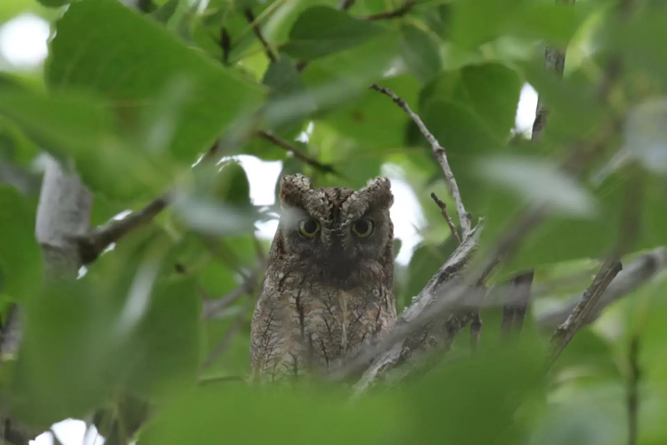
[request] Let me know the depth of the dry broken branch at (438,158). [inches]
[reply] 18.9 inches
[request] I'd like to know the distance between the dry broken branch at (438,158) and the spot at (166,302). [inches]
[reply] 7.0 inches
[request] Estimate the extra distance from the camera to the spot at (268,319) compared with the spot at (212,112). [inches]
[reply] 11.8 inches
[request] Which is farther out, the spot at (569,123) or the spot at (166,302)?
[reply] the spot at (166,302)
[request] What distance separates the spot at (569,123) from the spot at (212,112) in inches?
[reply] 5.2 inches
